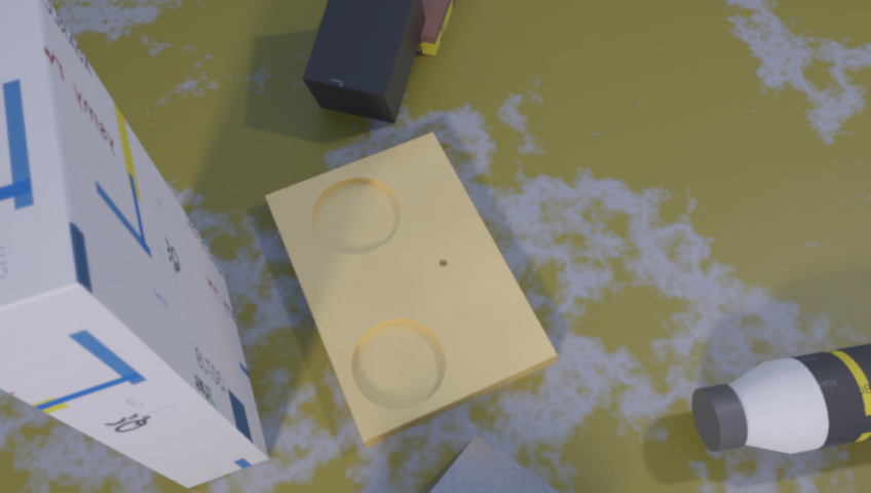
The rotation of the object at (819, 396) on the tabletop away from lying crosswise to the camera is 10°.
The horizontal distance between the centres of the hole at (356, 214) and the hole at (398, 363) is 9.2cm.
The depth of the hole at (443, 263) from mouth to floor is 0.4cm.
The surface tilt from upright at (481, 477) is 55°.
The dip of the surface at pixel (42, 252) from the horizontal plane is 0°.
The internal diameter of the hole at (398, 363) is 4.9cm.
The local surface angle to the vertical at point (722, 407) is 84°.
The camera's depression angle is 62°.
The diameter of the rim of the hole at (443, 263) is 0.5cm.
